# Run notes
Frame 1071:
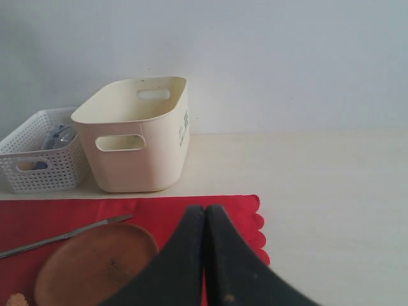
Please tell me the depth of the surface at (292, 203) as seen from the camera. 494 mm
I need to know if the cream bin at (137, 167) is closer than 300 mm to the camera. No
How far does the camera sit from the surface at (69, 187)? 590 mm
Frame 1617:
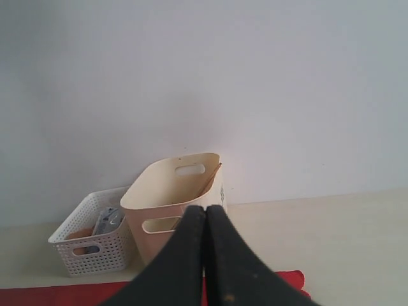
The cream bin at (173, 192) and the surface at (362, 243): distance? 420 mm
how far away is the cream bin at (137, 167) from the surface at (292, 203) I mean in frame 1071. 258 mm
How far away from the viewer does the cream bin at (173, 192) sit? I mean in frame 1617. 777 mm
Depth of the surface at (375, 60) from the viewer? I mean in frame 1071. 616 mm
